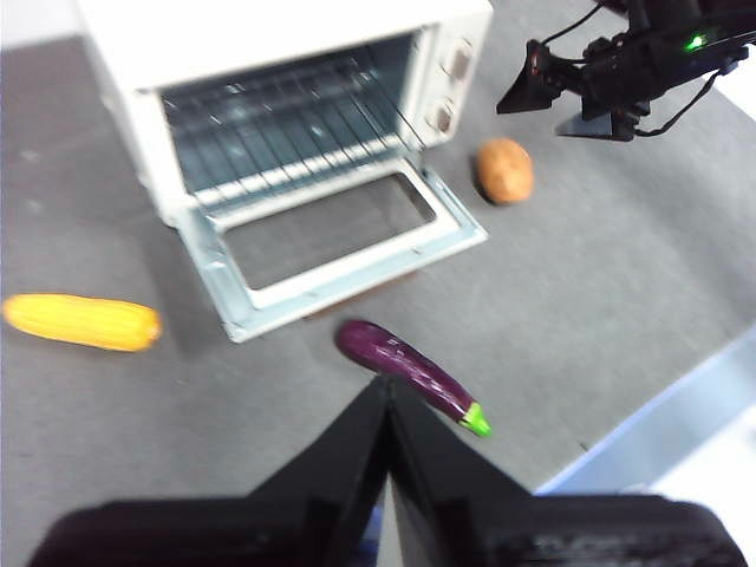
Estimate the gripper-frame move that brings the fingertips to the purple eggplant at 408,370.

Right 19 millimetres, down 178 millimetres, forward 333 millimetres.

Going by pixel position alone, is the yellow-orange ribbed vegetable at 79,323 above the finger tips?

Yes.

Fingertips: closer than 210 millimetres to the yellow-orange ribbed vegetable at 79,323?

No.

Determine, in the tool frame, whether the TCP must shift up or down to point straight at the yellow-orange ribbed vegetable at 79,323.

Down.

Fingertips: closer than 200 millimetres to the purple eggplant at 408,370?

No.

